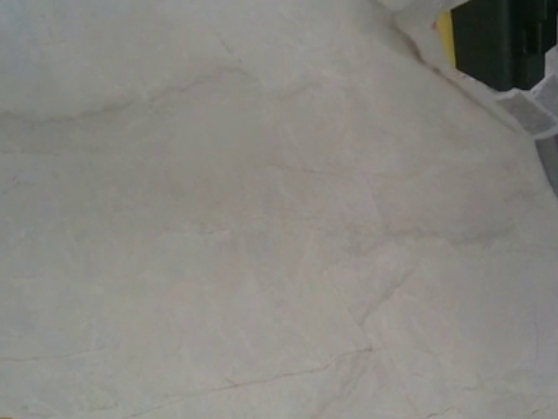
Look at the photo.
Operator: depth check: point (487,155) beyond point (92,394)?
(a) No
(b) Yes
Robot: (b)
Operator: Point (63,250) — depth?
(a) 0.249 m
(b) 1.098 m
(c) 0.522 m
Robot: (a)
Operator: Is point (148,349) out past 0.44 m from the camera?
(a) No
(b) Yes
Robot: (a)
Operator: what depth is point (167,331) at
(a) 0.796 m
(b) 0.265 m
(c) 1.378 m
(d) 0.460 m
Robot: (b)
